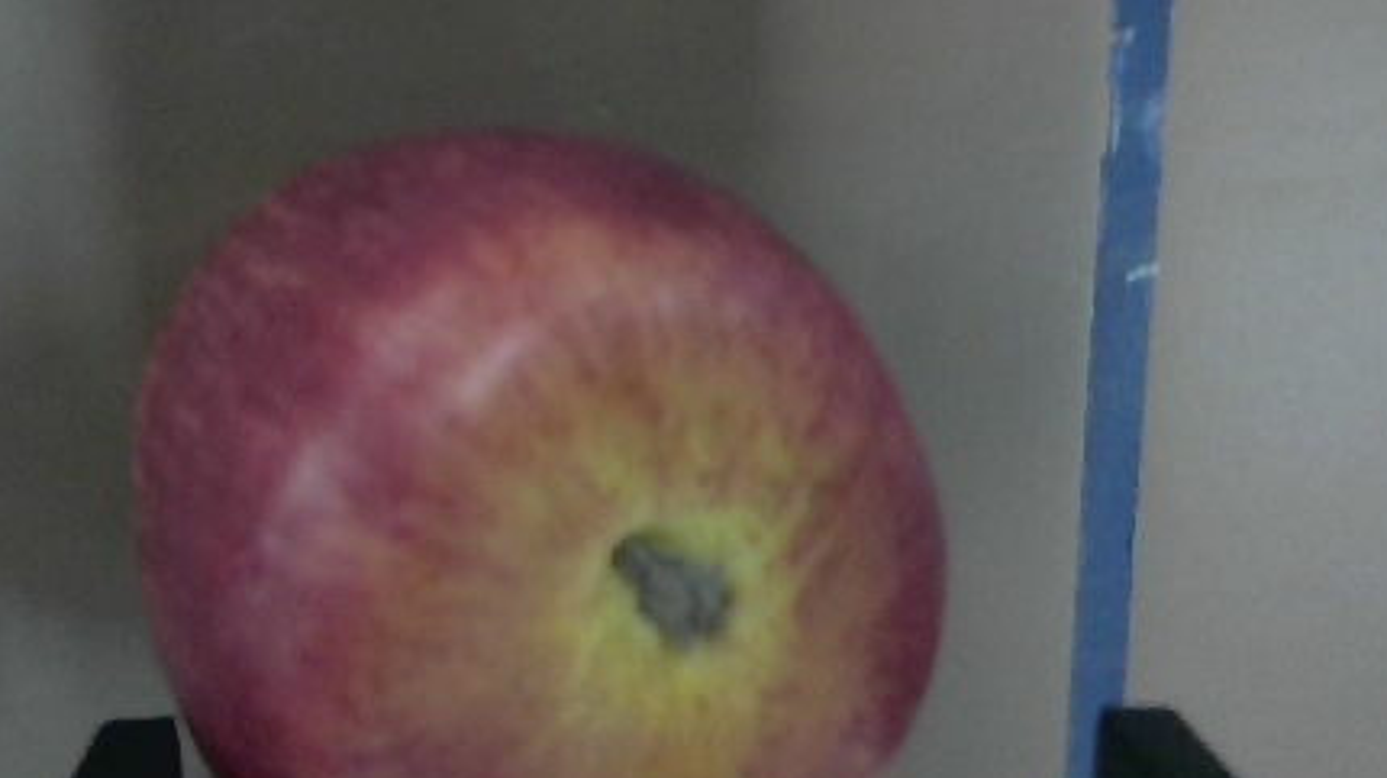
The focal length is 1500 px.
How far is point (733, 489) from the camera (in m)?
0.12
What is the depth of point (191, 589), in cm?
12.4
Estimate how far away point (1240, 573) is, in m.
0.23
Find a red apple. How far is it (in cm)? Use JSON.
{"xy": [537, 543], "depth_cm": 11.7}
